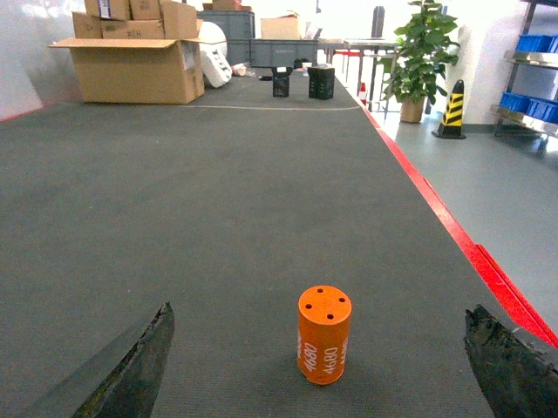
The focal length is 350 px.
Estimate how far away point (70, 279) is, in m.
0.433
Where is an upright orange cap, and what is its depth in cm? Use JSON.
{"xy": [324, 334], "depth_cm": 27.5}
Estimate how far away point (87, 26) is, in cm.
135.8
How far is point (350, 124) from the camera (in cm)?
116.0
